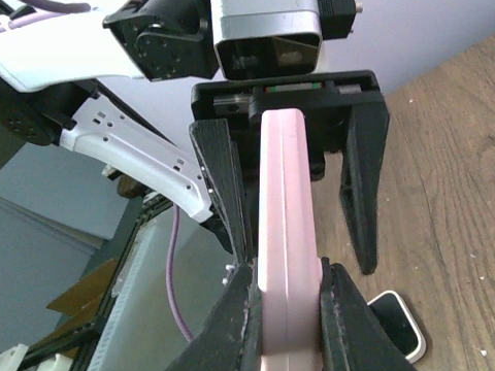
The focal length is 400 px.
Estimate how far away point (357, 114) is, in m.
0.199
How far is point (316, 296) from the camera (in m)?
0.080
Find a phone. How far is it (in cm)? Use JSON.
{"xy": [390, 308], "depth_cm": 42.0}
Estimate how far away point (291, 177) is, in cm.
10.0
